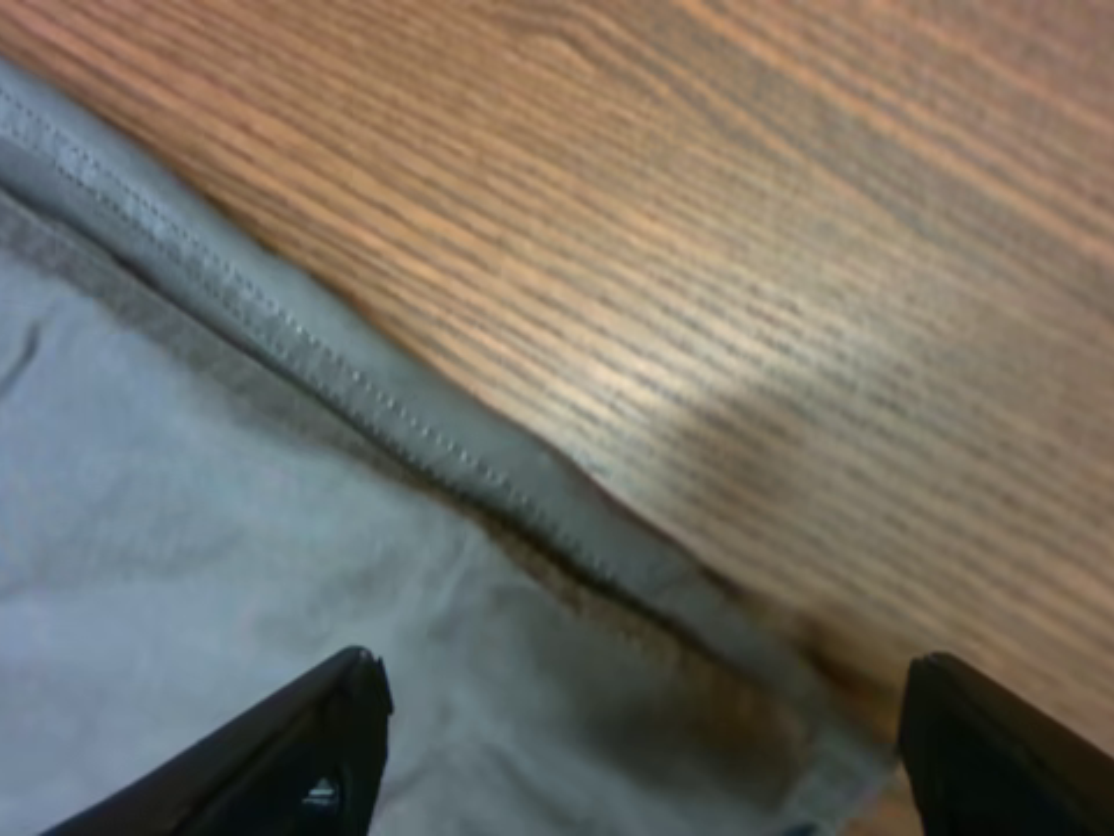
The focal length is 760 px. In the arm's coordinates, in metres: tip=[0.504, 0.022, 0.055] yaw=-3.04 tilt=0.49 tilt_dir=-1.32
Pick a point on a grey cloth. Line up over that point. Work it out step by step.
Grey cloth: pixel (193, 456)
Where the gripper would land: (666, 602)
Offset right in the picture ≈ -0.099 m
Offset up in the picture ≈ 0.029 m
Picture right, in the arm's axes = (cos(yaw), sin(yaw)) = (cos(-3.04), sin(-3.04)) = (-0.995, -0.101)
Picture up, in the arm's axes = (-sin(yaw), cos(yaw)) = (0.101, -0.995)
Move = offset right * picture right + offset up * picture up = -0.099 * (-0.995, -0.101) + 0.029 * (0.101, -0.995) = (0.101, -0.019) m
Goal = tip + move = (0.504, 0.022) + (0.101, -0.019) = (0.605, 0.003) m
Distance to move = sqrt(0.101^2 + (-0.019)^2) = 0.103 m
Already lined up (within 0.02 m)? 0.103 >= 0.02, so no
